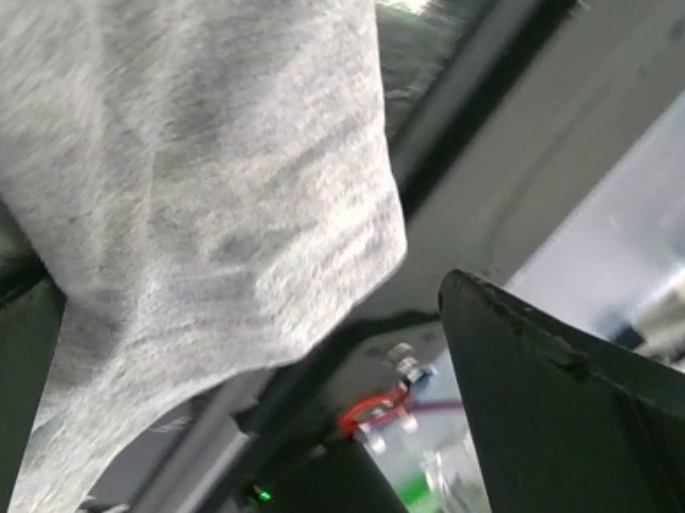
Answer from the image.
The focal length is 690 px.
Operator: Work out how far left or right the grey cloth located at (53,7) is from the claw. Tell me briefly.
Robot: Should be 2.8 cm to the left.
Operator: Distance of the grey cloth from the lens? Tell me briefly.
Robot: About 10.2 cm.
